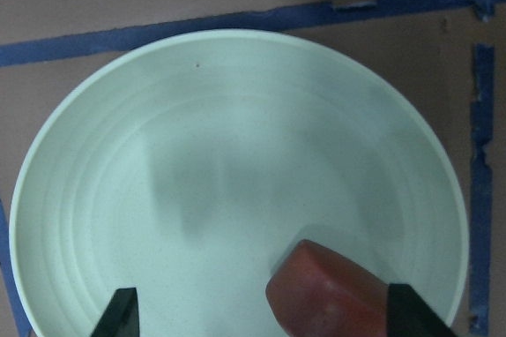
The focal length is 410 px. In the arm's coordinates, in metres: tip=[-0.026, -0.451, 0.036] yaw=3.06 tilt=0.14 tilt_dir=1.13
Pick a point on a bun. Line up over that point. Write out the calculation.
Bun: at (331, 309)
Where the gripper would land: (257, 247)
Offset right in the image ≈ 0.031 m
Offset up in the image ≈ -0.014 m
Image right, in the arm's axes = (cos(yaw), sin(yaw)) = (cos(3.06), sin(3.06)) = (-0.997, 0.082)
Image up, in the arm's axes = (-sin(yaw), cos(yaw)) = (-0.082, -0.997)
Move = offset right × image right + offset up × image up = 0.031 × (-0.997, 0.082) + (-0.014) × (-0.082, -0.997) = (-0.030, 0.017) m
Target = tip + move = (-0.026, -0.451) + (-0.030, 0.017) = (-0.056, -0.434) m
Length of the move = √((-0.030)² + 0.017²) = 0.034 m
Already lined up (within 0.02 m)? 0.034 ≥ 0.02, so no
